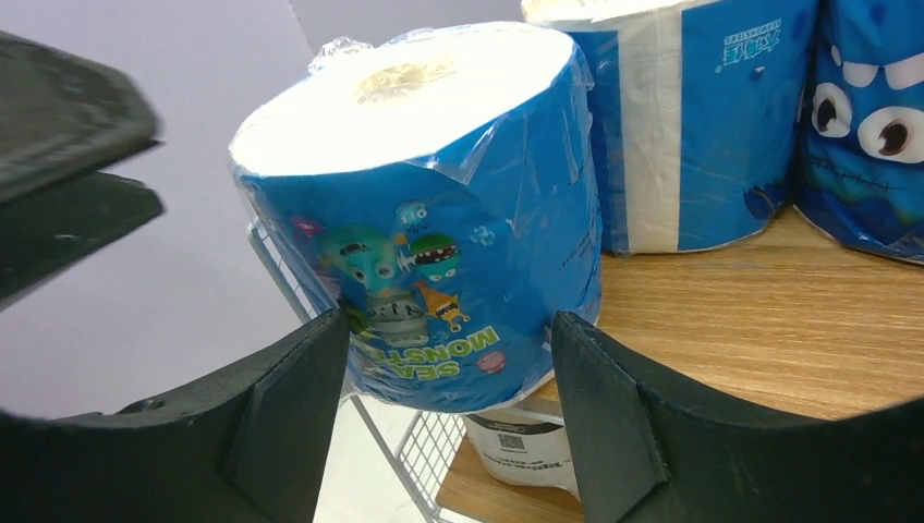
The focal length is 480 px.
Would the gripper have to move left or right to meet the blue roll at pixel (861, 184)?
right
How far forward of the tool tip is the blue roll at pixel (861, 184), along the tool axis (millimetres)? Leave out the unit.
45
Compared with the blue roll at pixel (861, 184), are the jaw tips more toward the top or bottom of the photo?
bottom
